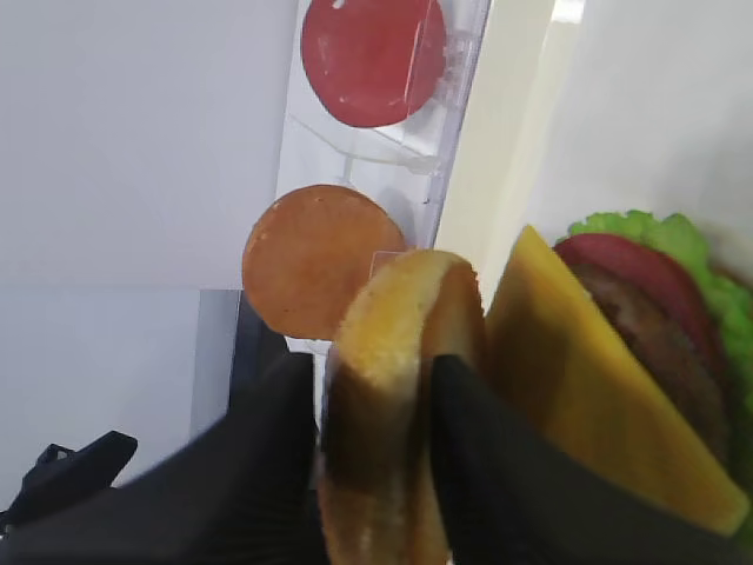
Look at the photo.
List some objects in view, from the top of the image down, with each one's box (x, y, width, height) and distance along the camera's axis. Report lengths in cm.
1. red tomato slice: [301, 0, 146, 127]; 29.9 cm
2. brown round slice: [242, 185, 165, 155]; 32.2 cm
3. green lettuce: [569, 211, 184, 336]; 13.2 cm
4. yellow cheese slice: [486, 226, 263, 308]; 15.2 cm
5. red tomato slice: [554, 233, 175, 161]; 14.2 cm
6. brown round slice: [571, 264, 160, 201]; 13.0 cm

